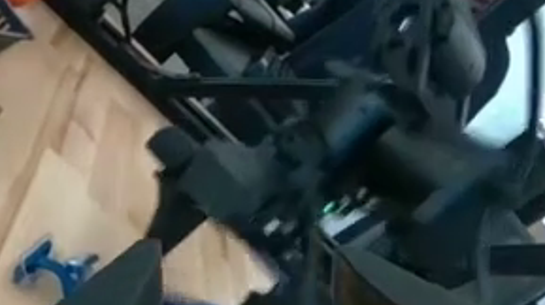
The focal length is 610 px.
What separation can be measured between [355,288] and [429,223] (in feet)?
0.855

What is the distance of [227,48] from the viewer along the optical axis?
3.614 feet

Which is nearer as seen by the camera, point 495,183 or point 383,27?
point 495,183

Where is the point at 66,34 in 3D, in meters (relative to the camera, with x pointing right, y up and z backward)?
(-0.232, 0.133, -0.668)

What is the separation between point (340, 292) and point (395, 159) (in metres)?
0.267

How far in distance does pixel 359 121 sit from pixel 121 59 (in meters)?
0.438

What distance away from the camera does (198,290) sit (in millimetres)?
542

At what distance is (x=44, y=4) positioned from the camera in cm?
67.6

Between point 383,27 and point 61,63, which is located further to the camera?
point 61,63

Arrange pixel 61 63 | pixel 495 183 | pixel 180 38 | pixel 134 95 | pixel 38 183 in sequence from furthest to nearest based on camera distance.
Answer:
pixel 180 38 → pixel 134 95 → pixel 61 63 → pixel 38 183 → pixel 495 183

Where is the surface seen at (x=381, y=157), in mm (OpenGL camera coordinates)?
(62, -3, -369)

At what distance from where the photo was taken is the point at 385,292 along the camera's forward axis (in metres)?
0.086

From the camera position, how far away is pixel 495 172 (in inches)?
13.62

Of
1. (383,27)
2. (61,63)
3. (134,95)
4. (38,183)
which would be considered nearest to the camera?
(383,27)

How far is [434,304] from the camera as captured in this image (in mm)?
83

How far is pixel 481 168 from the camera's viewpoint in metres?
0.349

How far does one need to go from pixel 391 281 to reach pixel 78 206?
1.343 ft

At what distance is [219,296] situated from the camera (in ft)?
1.855

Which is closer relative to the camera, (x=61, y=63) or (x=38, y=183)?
(x=38, y=183)

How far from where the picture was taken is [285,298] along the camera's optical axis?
39.5 centimetres

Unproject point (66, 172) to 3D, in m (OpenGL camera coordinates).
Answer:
(-0.167, -0.016, -0.478)

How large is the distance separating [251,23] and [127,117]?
1.852 feet

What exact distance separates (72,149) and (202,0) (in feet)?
1.771
